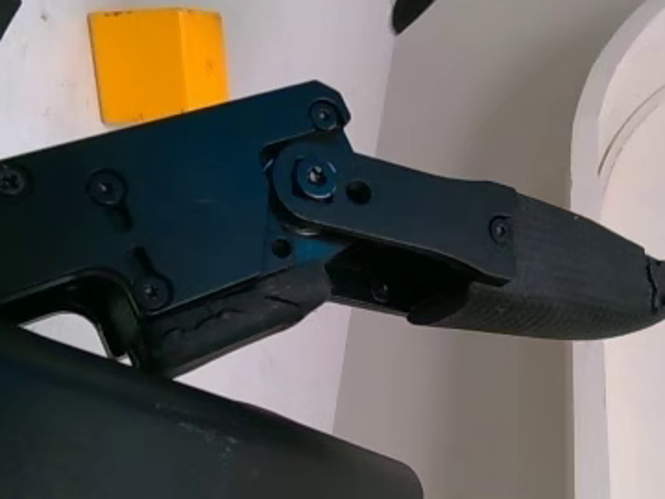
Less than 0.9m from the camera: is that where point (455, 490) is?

yep

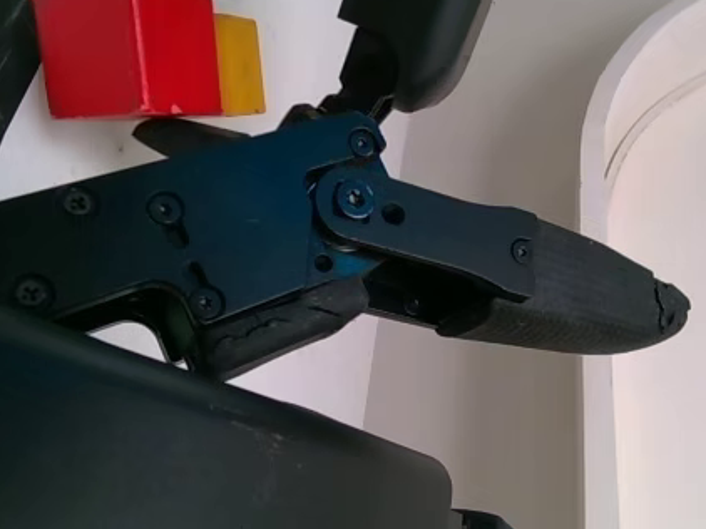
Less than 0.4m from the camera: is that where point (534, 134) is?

nope

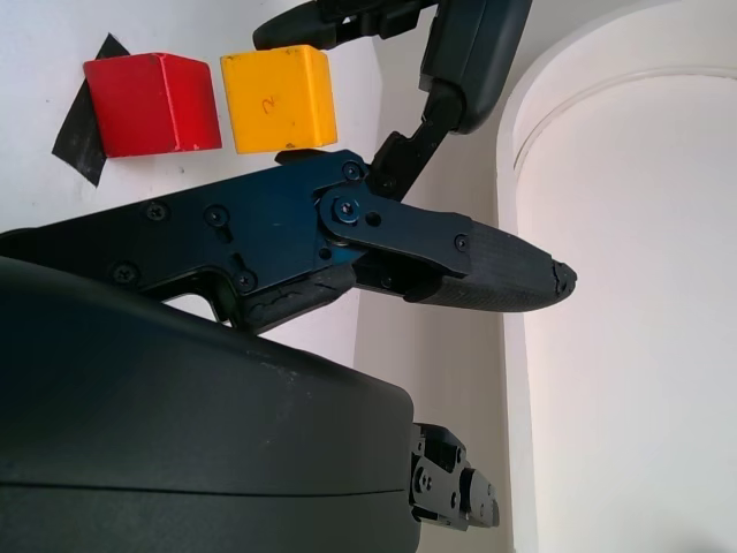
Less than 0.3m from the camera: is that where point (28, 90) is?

yep

